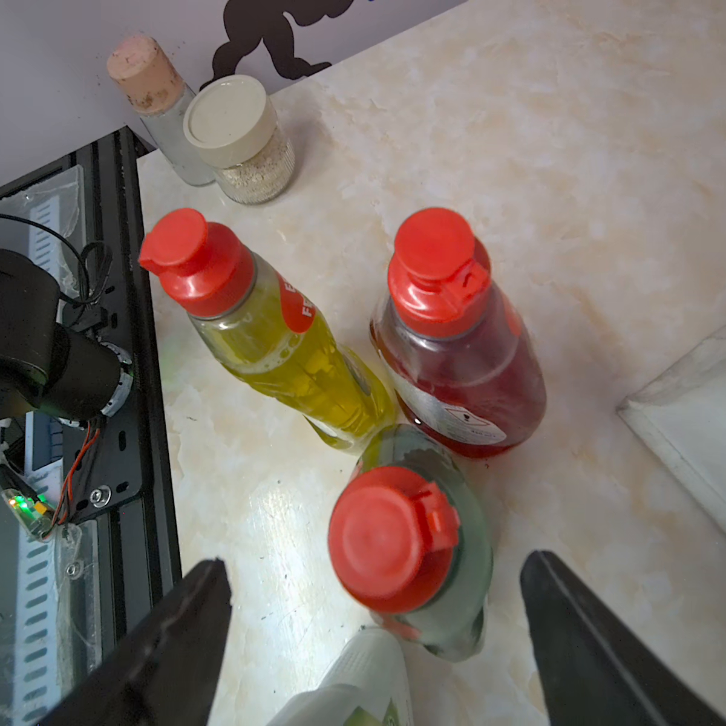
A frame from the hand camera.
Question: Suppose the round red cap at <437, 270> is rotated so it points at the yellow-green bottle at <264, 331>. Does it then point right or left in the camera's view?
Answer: left

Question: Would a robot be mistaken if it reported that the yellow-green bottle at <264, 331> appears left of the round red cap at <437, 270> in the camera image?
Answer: no

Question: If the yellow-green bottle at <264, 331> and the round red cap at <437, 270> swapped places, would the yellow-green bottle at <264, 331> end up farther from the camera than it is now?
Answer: no

